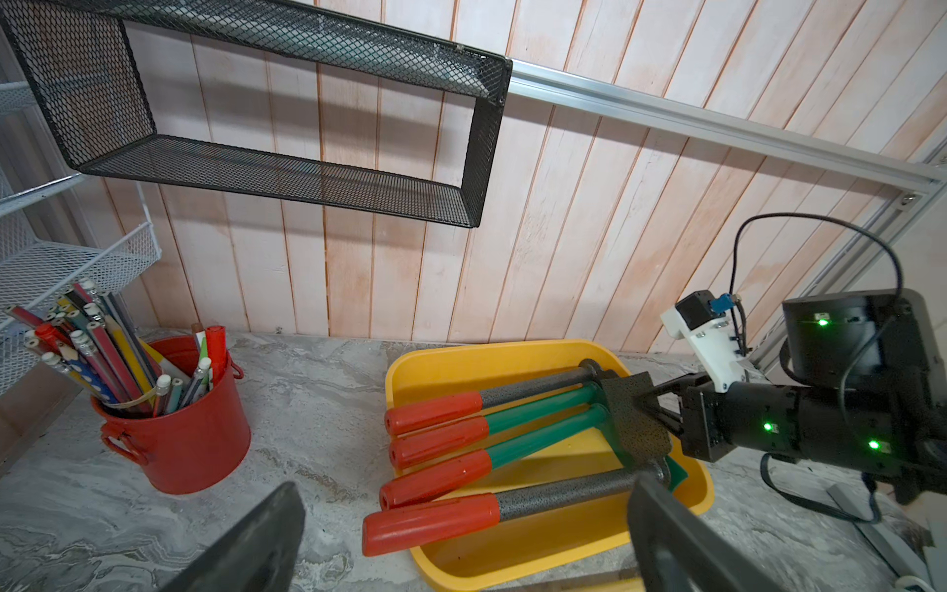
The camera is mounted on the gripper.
Query: Robot, how far are your fingertips from the red handle at [399, 529]? Reply in plain English.
Result: 0.193 m.
Query: Robot, how far are your fingertips from the yellow box at [528, 545]? Reply in plain English.
Result: 0.315 m.
Query: Robot, how far are your fingertips from the speckled grey shaft at [508, 393]? Reply in plain English.
Result: 0.318 m.
